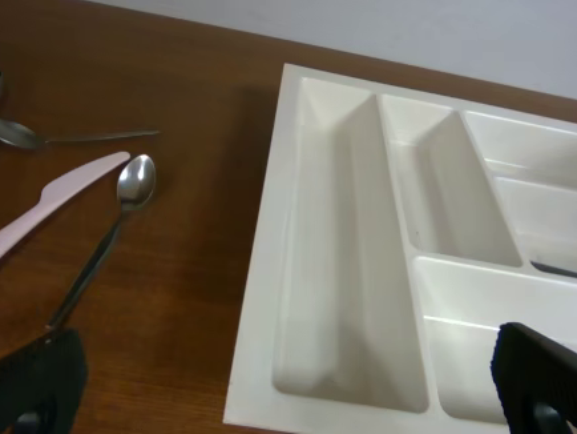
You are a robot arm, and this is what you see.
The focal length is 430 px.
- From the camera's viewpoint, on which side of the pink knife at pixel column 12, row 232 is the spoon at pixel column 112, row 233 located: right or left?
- right
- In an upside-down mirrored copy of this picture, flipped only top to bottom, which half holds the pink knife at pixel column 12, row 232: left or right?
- left
